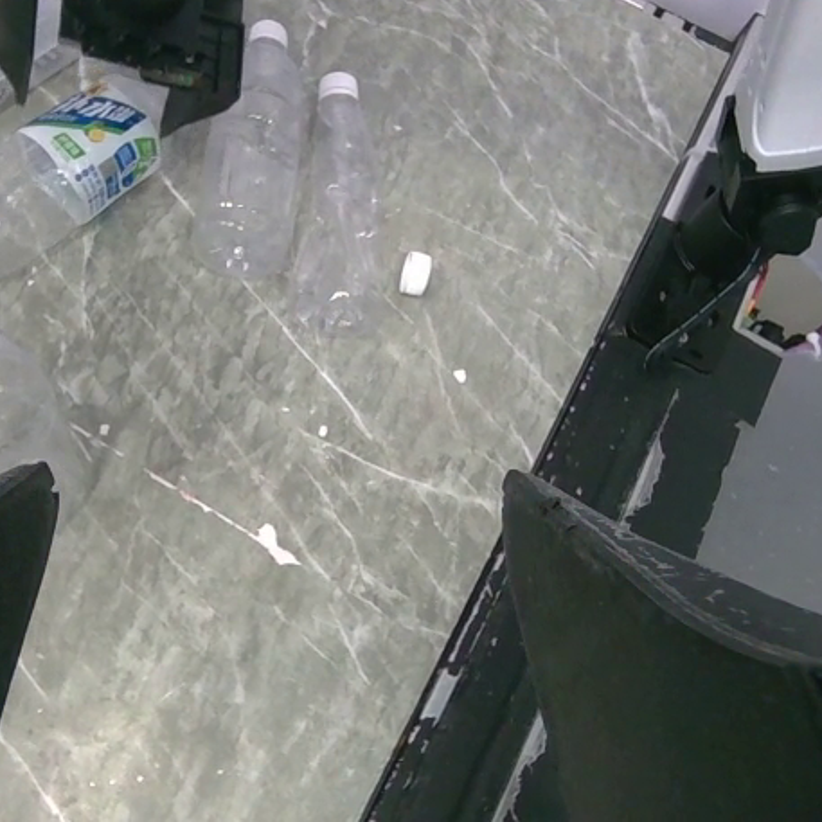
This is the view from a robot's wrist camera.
The lateral offset of the bottle at (243, 227) from the gripper fingertips is 39mm left.
Only counting the approach direction, the bottle at (243, 227) is forward of the fingertip plane by 326mm.
